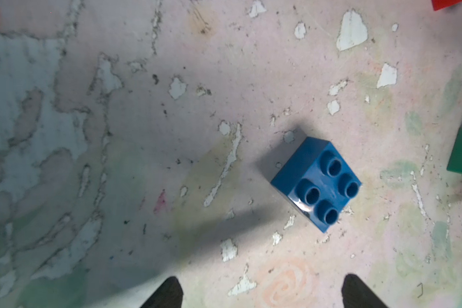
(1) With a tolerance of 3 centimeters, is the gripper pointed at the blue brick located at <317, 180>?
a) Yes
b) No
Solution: b)
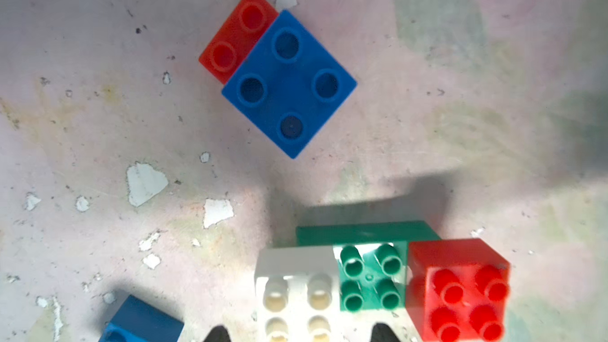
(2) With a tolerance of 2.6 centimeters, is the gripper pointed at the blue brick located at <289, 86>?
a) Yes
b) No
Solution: b)
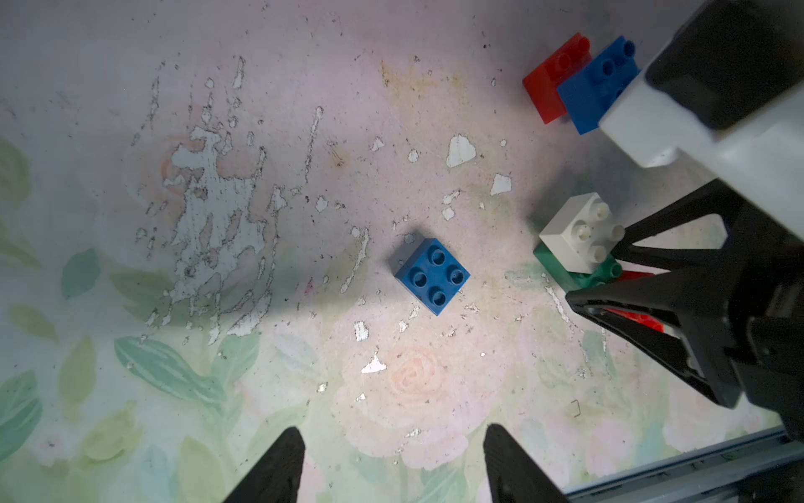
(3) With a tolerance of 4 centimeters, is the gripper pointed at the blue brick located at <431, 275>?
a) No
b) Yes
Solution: b)
